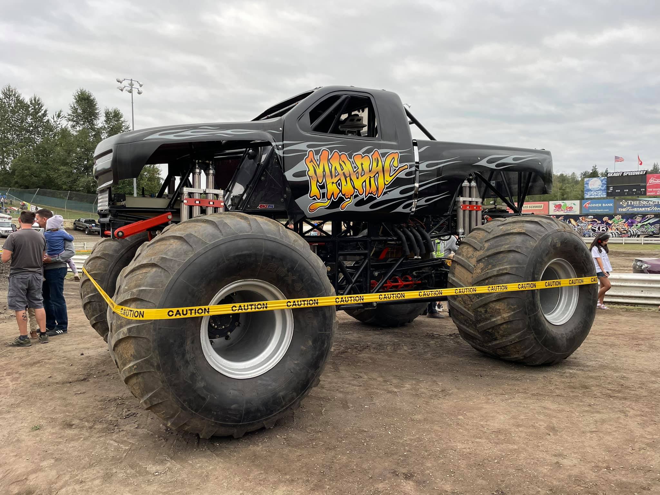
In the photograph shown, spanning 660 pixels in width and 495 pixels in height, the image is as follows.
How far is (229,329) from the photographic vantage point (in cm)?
389

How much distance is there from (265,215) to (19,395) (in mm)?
2862

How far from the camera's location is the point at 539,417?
12.7ft

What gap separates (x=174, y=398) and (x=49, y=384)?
250cm

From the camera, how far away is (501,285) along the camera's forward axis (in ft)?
15.9

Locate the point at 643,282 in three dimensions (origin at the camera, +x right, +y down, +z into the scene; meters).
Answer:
(6.56, 0.74, 10.02)

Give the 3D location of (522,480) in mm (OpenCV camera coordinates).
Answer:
(1176, 1424, 2922)

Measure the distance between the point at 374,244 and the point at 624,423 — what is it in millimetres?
2877

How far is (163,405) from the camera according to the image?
3121 millimetres

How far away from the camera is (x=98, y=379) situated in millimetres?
4973

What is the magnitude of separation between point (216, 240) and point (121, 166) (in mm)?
1341

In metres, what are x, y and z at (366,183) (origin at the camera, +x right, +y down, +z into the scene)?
(0.37, -0.65, 4.85)

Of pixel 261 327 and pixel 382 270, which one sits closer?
pixel 261 327

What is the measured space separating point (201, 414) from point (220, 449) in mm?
314

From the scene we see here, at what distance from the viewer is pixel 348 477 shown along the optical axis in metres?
2.94

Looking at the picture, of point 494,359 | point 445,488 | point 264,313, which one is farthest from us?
point 494,359

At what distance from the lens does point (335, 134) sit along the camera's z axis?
482 centimetres

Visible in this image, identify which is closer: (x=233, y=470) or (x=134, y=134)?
(x=233, y=470)

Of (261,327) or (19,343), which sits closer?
(261,327)

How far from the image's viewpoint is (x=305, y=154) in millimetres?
4555

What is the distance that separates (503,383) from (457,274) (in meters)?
1.19

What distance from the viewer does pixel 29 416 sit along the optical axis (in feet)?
12.9

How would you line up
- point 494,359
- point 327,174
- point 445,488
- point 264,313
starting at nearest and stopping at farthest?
point 445,488 < point 264,313 < point 327,174 < point 494,359
